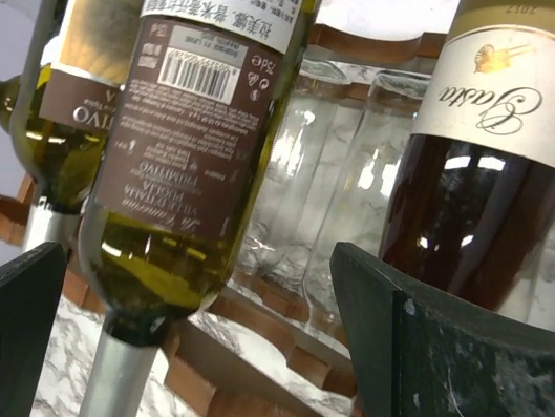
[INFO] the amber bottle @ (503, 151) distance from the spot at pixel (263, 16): 11.9 cm
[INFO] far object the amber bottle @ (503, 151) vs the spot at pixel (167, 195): the amber bottle @ (503, 151)
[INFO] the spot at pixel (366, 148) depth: 44.7 cm
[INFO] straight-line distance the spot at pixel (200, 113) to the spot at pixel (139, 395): 13.9 cm
